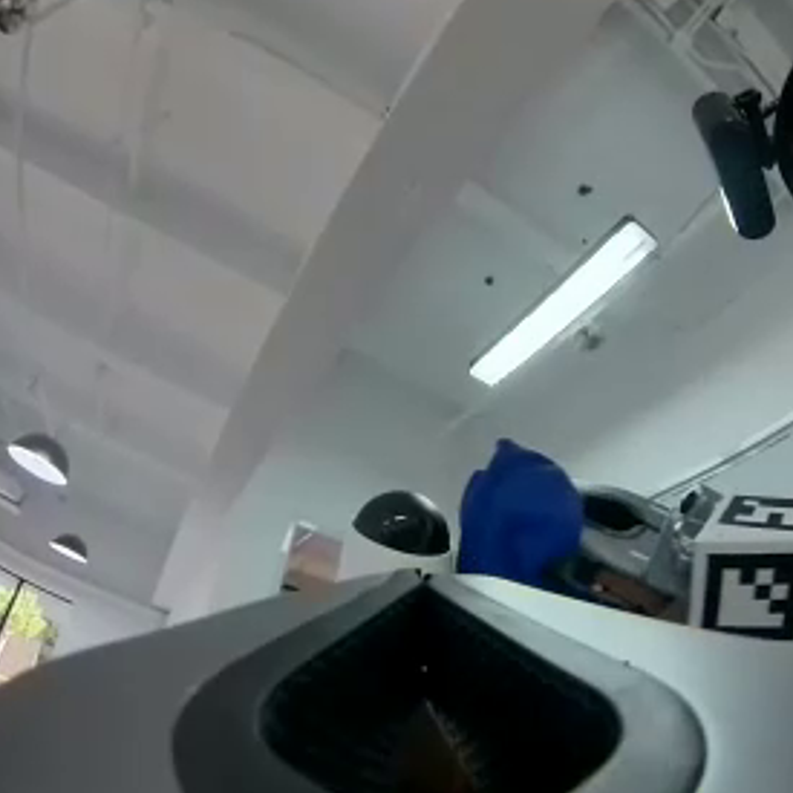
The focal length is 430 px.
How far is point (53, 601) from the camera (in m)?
4.233
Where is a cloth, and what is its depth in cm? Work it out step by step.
Pixel: (520, 508)
Endpoints: (464, 502), (583, 523)
Size in pixels = √((583 - 464)² + (523 - 502)²) = 121 px
True size ≈ 7.9 cm
Distance = focal length · true size / size in pixels = 430 · 7.9 / 121 = 28.1 cm
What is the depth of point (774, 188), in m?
1.960
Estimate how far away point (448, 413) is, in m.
3.859
